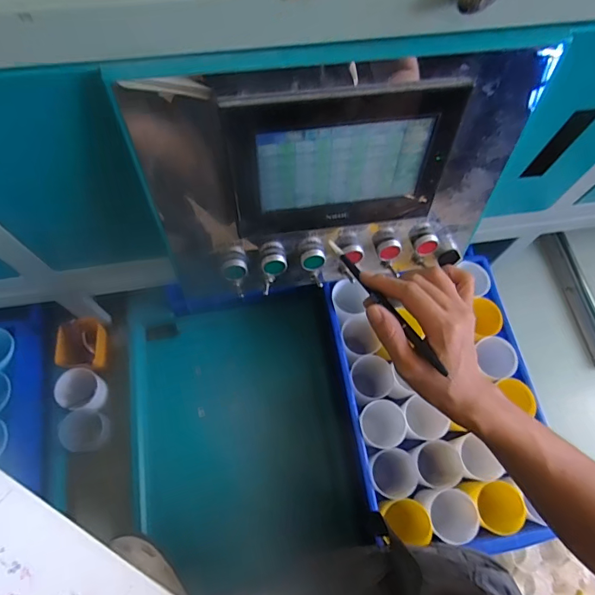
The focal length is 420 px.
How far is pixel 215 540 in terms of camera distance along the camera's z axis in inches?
23.52

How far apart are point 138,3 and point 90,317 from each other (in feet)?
1.709

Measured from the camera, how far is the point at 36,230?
1.514ft

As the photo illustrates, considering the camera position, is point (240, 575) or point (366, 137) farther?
point (240, 575)

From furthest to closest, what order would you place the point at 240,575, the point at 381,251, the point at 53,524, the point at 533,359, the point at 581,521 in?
the point at 533,359, the point at 240,575, the point at 381,251, the point at 581,521, the point at 53,524

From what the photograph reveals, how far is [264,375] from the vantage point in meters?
0.711

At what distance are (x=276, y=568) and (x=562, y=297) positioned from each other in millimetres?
713

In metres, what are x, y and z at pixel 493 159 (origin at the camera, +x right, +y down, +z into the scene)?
(0.193, -0.135, 0.417)

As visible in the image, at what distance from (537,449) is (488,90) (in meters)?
0.298

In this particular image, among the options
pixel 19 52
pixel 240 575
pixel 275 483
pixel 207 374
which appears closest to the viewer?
pixel 19 52

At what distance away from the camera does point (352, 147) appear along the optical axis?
0.369 metres

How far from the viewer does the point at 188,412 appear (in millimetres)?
687

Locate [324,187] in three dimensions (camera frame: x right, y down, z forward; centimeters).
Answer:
(2.5, -10.5, 40.1)

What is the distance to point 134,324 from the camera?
0.708 meters

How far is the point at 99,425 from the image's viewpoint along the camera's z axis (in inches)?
25.10

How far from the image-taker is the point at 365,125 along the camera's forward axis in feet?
1.165

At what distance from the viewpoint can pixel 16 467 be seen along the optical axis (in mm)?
571

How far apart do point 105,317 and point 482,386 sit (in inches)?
23.61

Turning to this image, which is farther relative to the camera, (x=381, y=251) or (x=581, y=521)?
(x=381, y=251)

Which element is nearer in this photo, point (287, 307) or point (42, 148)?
point (42, 148)

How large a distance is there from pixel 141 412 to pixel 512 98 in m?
0.636

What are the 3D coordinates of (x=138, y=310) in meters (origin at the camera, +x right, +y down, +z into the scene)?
(-0.267, 0.022, 0.711)

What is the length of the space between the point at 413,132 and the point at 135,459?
583 mm
